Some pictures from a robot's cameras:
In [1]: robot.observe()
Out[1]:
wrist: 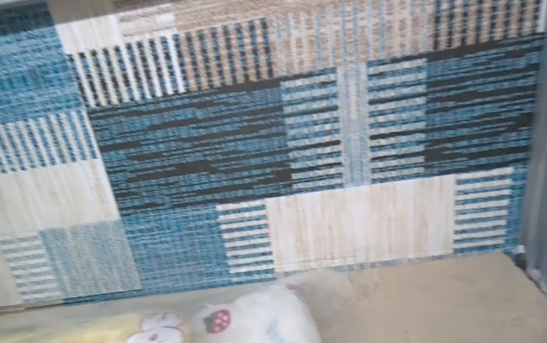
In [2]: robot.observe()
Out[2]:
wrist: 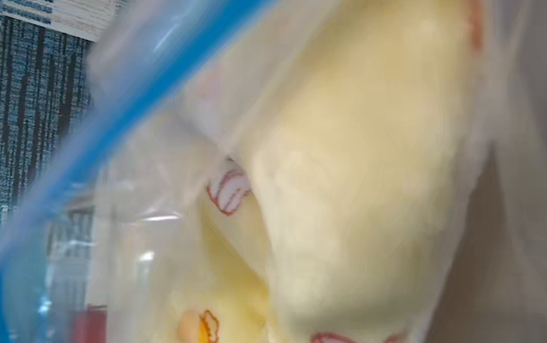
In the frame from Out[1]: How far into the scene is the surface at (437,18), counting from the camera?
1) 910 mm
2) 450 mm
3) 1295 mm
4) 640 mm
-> 2
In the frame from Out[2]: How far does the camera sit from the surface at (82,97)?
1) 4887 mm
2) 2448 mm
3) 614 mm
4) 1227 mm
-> 3
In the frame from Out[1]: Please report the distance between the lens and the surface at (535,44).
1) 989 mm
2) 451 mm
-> 2
